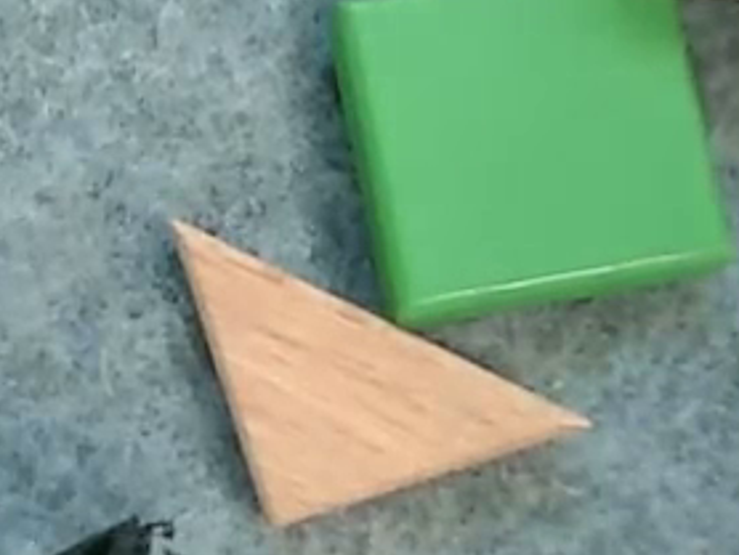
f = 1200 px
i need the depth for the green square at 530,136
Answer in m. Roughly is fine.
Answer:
Looks like 0.13 m.
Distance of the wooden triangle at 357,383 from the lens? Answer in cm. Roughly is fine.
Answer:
The depth is 13 cm.
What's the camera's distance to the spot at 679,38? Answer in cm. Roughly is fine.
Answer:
The depth is 14 cm.
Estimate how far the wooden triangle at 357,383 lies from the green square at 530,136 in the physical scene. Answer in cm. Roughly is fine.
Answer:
About 3 cm apart.
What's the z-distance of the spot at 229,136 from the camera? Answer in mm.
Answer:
Close to 138 mm.
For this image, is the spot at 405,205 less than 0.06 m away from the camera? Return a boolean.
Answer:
false
